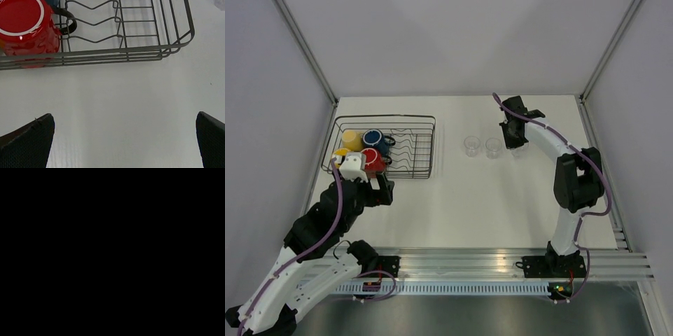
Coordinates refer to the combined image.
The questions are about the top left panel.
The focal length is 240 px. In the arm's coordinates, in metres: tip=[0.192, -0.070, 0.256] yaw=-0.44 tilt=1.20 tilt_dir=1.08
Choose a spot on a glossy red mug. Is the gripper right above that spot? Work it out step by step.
Glossy red mug: at (21, 21)
Spot straight below the gripper: (103, 147)
Offset right in the image: about -0.117 m
Offset up in the image: about 0.153 m
Image right, in the arm's axes = (cos(yaw), sin(yaw)) = (cos(-0.44), sin(-0.44)) = (0.905, -0.426)
Image up, in the arm's axes = (-sin(yaw), cos(yaw)) = (0.426, 0.905)
Move = offset right * image right + offset up * image up = -0.117 * (0.905, -0.426) + 0.153 * (0.426, 0.905) = (-0.041, 0.188) m
Goal = tip + move = (0.192, -0.070) + (-0.041, 0.188) = (0.151, 0.118) m
Distance to move = sqrt((-0.041)^2 + 0.188^2) = 0.192 m
Lined up (within 0.02 m)? 0.192 >= 0.02, so no
